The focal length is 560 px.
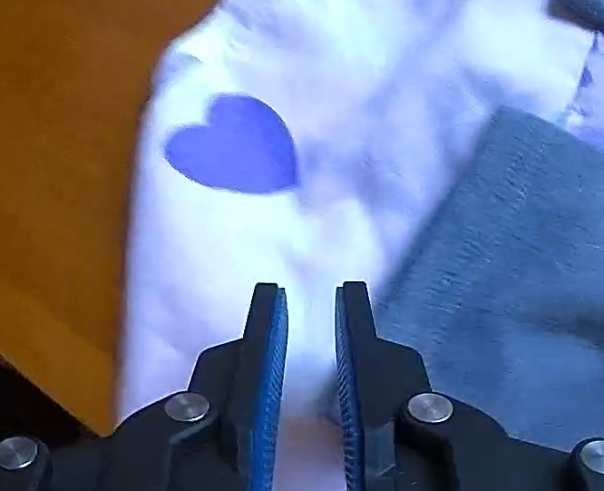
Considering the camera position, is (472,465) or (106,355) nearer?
(472,465)

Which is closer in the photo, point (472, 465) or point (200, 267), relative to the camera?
point (472, 465)

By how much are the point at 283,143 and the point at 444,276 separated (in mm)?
73

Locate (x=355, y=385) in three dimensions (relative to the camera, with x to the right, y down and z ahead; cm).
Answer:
(0.9, 2.4, 9.5)

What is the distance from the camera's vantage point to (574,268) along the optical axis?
0.547 ft

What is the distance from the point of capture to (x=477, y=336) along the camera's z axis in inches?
6.58

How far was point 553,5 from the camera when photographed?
0.665 ft

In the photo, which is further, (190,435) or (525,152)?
(525,152)

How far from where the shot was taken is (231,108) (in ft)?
0.654

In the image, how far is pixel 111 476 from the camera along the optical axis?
0.069 meters

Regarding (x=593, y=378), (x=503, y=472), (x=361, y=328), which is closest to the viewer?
(x=503, y=472)

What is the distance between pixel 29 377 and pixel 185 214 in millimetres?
85

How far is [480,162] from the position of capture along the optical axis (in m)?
0.181

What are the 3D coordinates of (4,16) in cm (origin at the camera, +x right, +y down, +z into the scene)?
(-15.0, -10.8, 23.3)

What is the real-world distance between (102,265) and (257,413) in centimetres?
13.0

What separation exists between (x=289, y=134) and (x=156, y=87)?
0.056 metres

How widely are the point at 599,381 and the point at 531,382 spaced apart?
0.025 meters

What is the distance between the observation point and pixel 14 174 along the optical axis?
0.685 ft

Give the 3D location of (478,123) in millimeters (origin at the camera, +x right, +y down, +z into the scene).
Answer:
(63, -42, 190)

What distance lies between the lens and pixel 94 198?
203 mm

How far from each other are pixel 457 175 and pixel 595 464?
131mm

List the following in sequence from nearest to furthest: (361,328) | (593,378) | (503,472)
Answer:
(503,472)
(361,328)
(593,378)

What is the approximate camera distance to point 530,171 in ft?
0.584
